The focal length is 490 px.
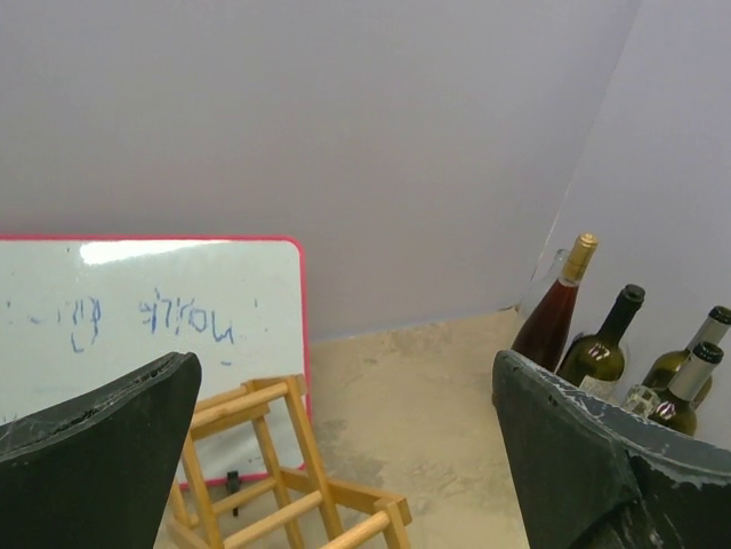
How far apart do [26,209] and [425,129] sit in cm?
54.4

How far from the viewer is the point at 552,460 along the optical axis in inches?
4.01

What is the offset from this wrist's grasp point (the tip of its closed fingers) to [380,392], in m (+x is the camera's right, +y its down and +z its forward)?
(0.032, 0.167, 0.652)

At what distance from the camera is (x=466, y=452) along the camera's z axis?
0.725 metres

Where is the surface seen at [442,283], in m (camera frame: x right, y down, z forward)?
(0.152, 0.017, 0.967)

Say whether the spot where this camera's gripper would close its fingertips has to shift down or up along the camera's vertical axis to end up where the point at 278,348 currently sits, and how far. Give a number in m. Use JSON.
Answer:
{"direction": "down", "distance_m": 0.066}

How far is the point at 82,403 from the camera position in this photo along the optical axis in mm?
99

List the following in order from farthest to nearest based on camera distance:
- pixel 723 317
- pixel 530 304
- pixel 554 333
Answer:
pixel 530 304, pixel 554 333, pixel 723 317

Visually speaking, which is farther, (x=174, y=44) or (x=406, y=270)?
(x=406, y=270)

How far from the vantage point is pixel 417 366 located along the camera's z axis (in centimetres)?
87.0

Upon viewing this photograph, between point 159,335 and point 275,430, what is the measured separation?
181 millimetres

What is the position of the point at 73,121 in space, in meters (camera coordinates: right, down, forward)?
(-0.323, -0.169, 0.542)

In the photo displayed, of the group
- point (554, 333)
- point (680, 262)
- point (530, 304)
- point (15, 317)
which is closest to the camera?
point (15, 317)

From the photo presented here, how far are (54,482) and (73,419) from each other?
1.3 cm

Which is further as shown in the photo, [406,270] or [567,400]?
[406,270]

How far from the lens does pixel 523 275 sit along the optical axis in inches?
42.45

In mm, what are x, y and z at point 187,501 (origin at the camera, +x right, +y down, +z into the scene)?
(-213, 271, 583)

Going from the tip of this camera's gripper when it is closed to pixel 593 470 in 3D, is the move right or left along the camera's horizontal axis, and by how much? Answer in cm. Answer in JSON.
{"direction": "right", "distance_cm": 4.6}

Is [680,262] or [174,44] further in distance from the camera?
[680,262]

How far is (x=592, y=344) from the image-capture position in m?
0.648

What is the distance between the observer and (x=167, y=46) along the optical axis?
0.544 metres

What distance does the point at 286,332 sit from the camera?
62.4 centimetres

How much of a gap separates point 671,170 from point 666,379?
36.6cm

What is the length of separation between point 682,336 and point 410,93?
60.7 centimetres

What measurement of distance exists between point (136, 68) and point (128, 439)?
21.63 inches

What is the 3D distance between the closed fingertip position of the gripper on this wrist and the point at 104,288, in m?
0.518

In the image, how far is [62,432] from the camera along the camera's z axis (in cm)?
8.4
